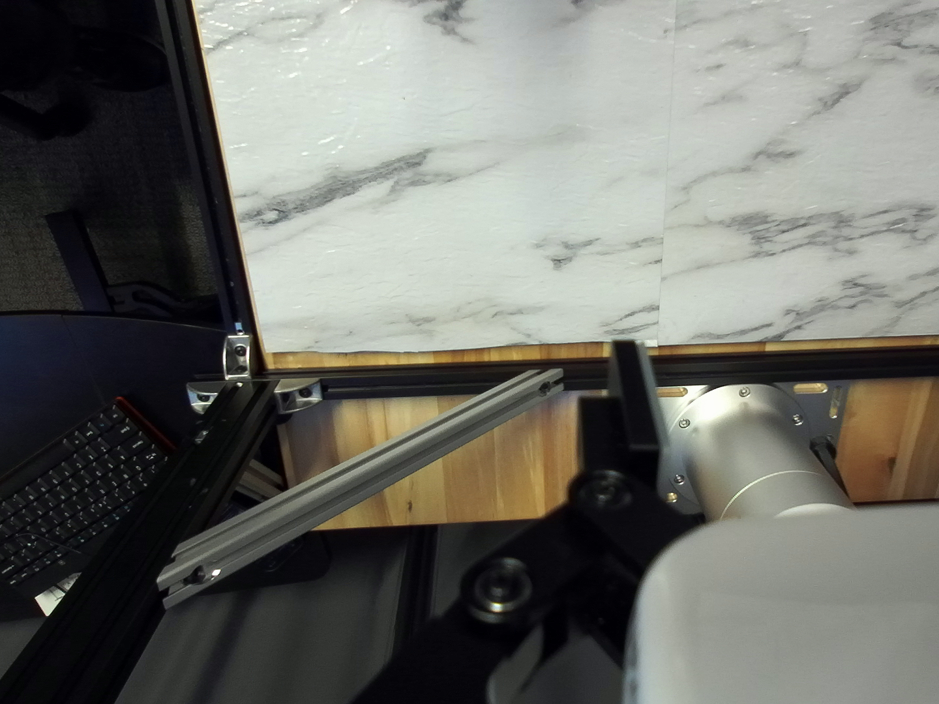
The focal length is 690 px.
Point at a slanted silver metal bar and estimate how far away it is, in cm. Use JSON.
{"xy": [280, 519], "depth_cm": 38.2}
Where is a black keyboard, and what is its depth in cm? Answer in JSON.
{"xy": [37, 521], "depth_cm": 78.3}
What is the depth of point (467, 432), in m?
0.473
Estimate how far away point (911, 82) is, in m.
0.480
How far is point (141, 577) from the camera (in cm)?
33.0
